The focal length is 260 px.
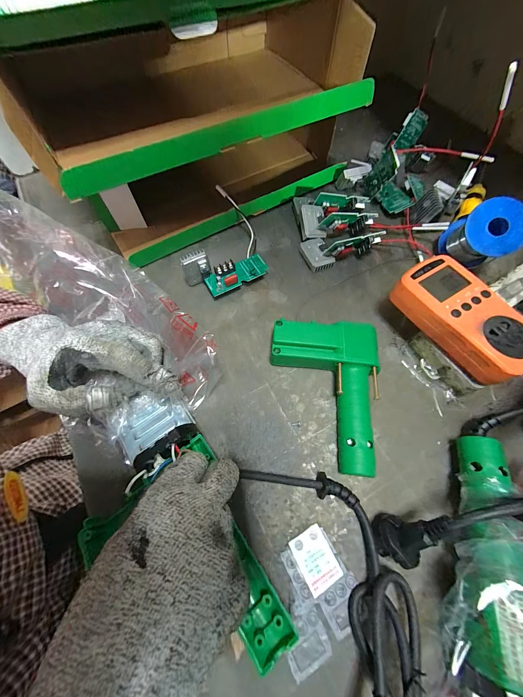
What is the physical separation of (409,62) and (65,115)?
2.218 feet

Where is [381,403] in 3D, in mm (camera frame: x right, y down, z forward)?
(125, 57, 275)

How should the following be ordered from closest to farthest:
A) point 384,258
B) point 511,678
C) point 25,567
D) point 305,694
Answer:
1. point 511,678
2. point 305,694
3. point 25,567
4. point 384,258

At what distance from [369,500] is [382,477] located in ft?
0.079

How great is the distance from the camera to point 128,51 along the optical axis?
334mm

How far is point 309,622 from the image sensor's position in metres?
0.203

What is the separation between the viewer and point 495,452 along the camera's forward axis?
0.225 meters

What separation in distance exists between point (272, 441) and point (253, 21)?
2.000 feet

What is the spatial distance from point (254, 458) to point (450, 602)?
0.547ft

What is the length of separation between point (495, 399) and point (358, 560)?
210 millimetres

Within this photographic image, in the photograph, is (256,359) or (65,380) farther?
(256,359)

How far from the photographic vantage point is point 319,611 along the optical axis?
0.677ft

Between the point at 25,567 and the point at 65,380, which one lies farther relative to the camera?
the point at 25,567

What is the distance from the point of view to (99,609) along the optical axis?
0.358 feet

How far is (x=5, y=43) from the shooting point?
0.200m

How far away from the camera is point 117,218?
34.7 cm

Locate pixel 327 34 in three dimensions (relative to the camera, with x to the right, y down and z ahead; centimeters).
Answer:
(9.4, -45.1, 36.6)

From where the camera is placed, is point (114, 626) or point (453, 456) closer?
point (114, 626)

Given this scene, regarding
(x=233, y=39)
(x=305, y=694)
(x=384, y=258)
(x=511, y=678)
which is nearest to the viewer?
(x=511, y=678)

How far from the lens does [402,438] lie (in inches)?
10.28

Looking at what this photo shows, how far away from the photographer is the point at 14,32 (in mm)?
194

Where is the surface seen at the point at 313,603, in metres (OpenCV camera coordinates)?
(0.040, 0.198, 0.207)

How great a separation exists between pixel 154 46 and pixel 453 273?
48.2cm
